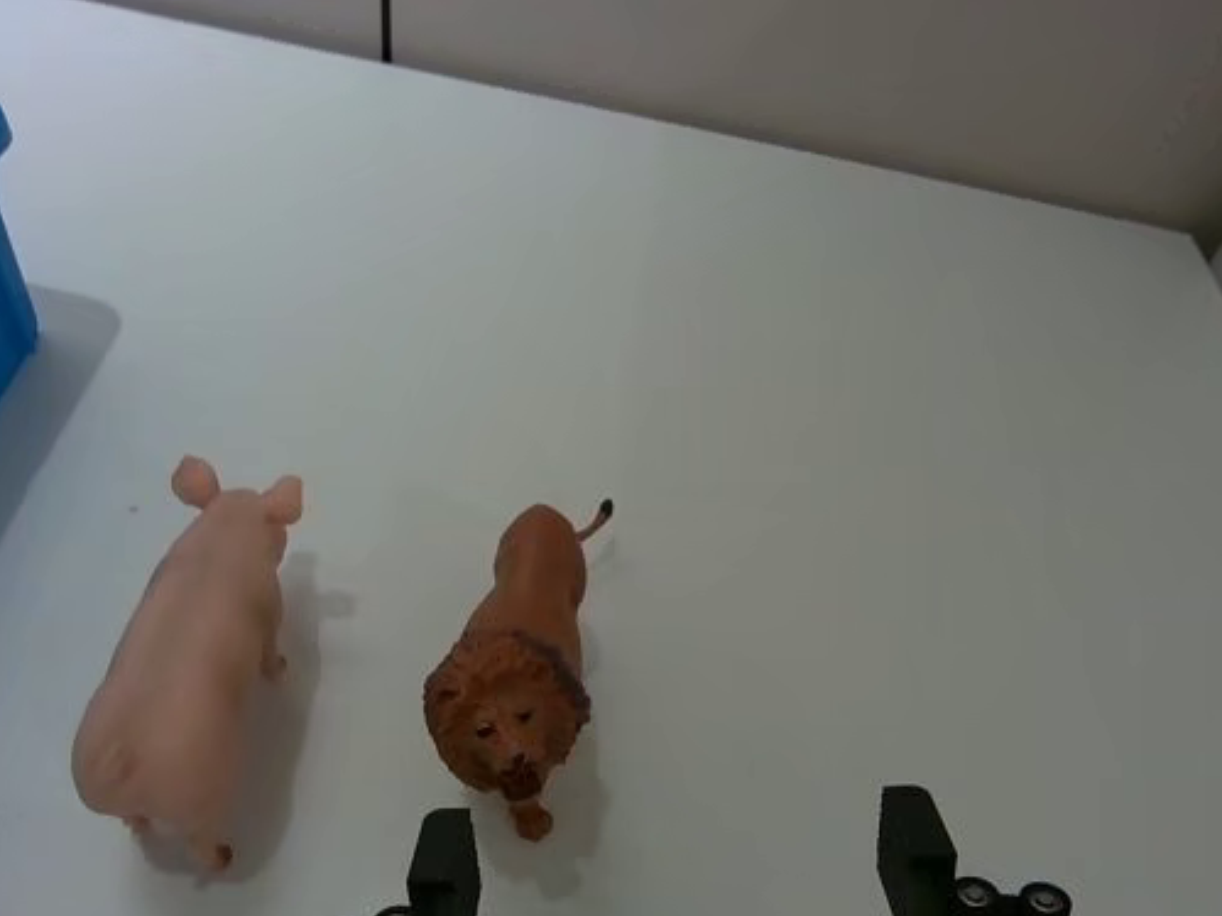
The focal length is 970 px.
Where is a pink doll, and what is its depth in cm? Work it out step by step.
Position in the image: (175, 709)
Endpoints: (121, 640), (265, 680)
Apparent size = √((265 - 121)² + (680 - 640)²) = 149 px
True size ≈ 3.1 cm
Depth = focal length × true size / apparent size = 970 × 3.1 / 149 = 20.2 cm
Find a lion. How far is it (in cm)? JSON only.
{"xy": [522, 657], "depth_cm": 18.8}
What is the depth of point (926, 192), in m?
0.476
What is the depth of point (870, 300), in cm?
40.9
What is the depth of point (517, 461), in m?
0.314
